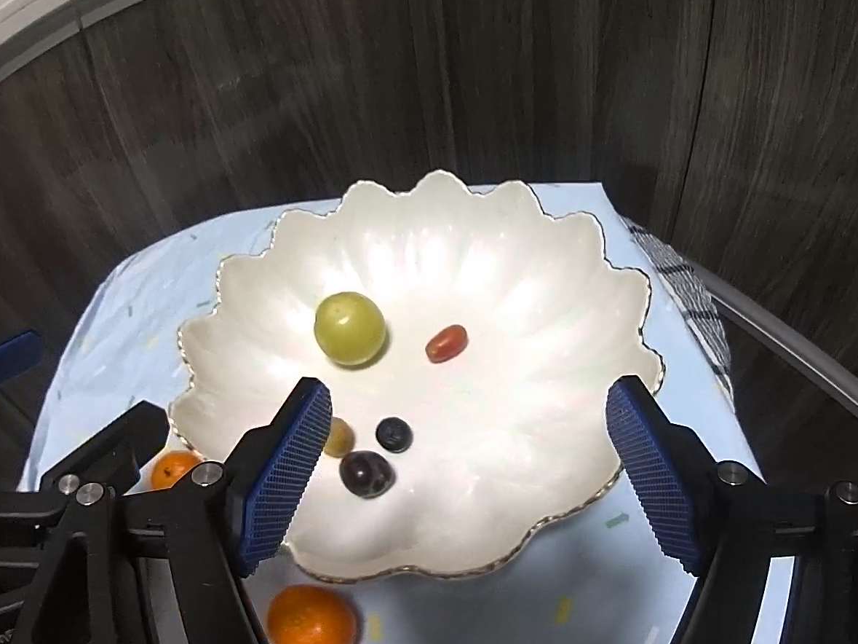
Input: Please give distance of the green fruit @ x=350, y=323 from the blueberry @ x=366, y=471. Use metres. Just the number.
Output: 0.094
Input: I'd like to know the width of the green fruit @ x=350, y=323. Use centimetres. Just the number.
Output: 4.7
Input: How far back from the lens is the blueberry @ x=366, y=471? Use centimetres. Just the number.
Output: 21.2
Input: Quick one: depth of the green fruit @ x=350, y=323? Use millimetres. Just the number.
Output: 271
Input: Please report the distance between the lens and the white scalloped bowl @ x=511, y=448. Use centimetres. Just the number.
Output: 23.9
